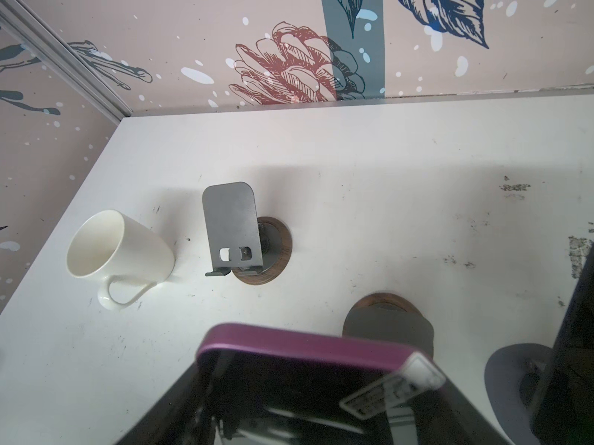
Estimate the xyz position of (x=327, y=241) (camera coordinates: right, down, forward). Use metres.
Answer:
(0.042, 0.025, 0.337)

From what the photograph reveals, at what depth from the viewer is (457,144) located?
0.33 meters

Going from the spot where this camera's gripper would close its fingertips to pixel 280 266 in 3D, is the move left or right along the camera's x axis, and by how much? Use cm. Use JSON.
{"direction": "left", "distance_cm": 2.6}

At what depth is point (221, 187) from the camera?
295 millimetres

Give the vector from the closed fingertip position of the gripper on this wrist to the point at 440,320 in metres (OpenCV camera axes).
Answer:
(0.149, 0.050, 0.165)

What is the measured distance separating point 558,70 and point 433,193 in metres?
0.25

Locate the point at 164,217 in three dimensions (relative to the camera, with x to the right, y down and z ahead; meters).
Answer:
(-0.226, -0.008, 0.447)

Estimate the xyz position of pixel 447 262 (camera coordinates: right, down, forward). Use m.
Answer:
(0.176, 0.044, 0.280)

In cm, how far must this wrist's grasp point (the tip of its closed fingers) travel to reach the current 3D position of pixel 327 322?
21.3

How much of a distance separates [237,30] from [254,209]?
1.036ft

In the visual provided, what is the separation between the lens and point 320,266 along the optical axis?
326mm

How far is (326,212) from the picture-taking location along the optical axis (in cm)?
35.5

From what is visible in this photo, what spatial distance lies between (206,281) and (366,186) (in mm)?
263

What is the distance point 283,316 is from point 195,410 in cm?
25.8

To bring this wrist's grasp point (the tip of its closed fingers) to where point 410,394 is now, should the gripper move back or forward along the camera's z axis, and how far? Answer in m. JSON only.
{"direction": "back", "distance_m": 0.029}

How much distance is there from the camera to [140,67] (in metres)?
0.54

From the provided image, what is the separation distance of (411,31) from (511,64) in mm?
152

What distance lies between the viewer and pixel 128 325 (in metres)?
0.38

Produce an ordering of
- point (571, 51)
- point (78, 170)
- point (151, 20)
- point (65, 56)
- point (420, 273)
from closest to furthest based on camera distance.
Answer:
point (420, 273)
point (571, 51)
point (151, 20)
point (65, 56)
point (78, 170)

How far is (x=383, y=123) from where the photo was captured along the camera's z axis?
387 mm

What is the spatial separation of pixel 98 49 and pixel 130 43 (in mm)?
85

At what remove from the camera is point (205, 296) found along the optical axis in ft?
1.18

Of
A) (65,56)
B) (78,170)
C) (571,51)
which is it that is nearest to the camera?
(571,51)

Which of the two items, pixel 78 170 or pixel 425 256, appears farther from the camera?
pixel 78 170

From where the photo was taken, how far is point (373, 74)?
411 millimetres

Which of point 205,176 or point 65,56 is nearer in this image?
point 205,176
